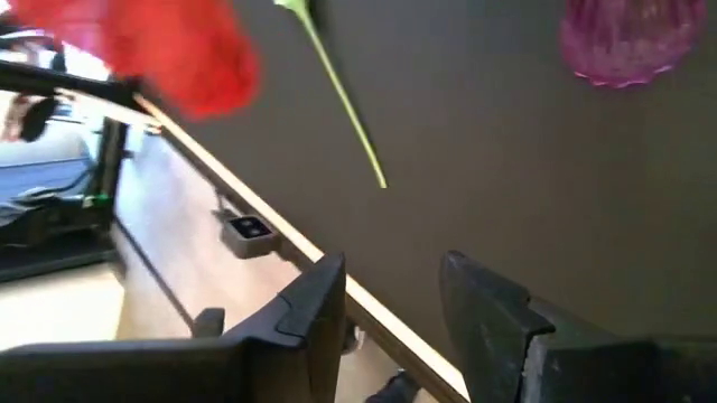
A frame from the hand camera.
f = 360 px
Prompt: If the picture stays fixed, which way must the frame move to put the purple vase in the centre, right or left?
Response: right

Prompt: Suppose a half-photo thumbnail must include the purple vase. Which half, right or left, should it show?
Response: right

